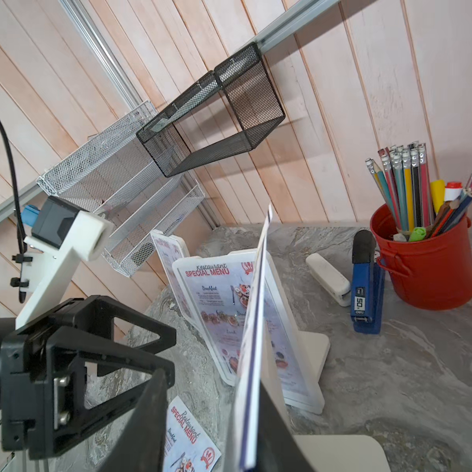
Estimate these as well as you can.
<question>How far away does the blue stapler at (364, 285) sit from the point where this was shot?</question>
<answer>Approximately 389 mm</answer>
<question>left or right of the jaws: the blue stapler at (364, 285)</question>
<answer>Right</answer>
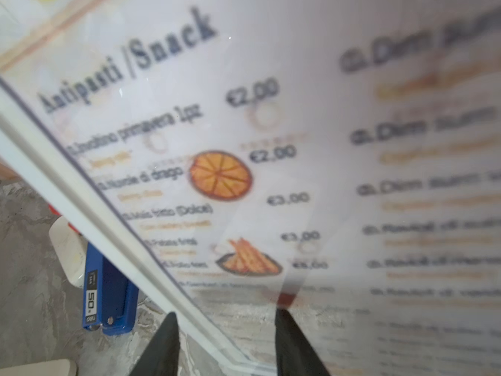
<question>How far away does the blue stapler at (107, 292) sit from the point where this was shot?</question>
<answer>Approximately 222 mm</answer>
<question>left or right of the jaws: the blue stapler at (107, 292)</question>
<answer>Left</answer>
